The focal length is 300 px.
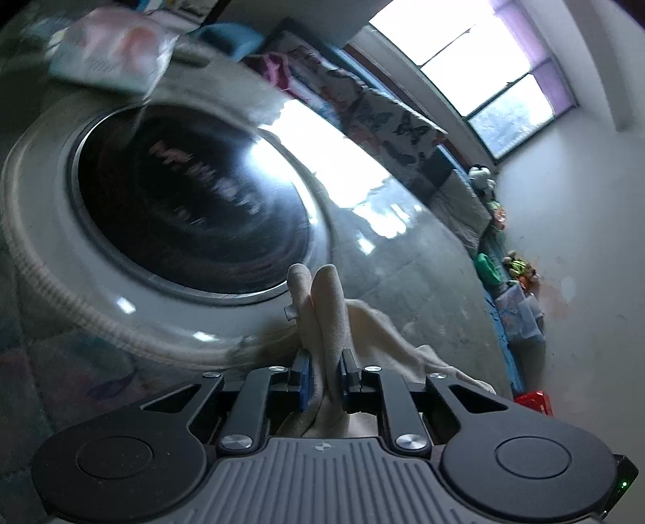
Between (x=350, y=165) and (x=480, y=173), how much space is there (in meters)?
2.10

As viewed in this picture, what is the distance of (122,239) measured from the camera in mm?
155

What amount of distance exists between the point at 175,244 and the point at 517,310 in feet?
6.99

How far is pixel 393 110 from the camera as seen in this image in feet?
5.11

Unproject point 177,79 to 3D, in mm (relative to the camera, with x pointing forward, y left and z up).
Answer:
(273, 181, 250)

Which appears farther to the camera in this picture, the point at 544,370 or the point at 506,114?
the point at 506,114

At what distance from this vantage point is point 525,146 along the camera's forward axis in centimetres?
236.8

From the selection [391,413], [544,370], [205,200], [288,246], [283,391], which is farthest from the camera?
[544,370]

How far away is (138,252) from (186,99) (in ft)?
0.72

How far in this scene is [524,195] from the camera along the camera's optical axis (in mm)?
2258

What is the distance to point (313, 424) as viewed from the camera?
0.14 m

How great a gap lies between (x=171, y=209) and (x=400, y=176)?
1845 millimetres

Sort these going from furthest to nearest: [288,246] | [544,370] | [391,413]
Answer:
[544,370], [288,246], [391,413]

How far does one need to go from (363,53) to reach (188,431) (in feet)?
7.67

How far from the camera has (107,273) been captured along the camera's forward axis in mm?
139

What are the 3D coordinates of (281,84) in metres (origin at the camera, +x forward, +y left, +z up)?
(1.165, 0.201, 0.922)

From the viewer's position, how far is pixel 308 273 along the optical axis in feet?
0.59

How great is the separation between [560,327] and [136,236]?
2.34 metres

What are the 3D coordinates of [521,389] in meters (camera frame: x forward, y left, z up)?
(1.532, -1.247, -0.677)

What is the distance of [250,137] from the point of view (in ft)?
1.02

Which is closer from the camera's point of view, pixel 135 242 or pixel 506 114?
pixel 135 242

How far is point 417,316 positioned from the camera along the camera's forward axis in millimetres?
354

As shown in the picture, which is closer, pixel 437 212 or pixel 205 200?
pixel 205 200
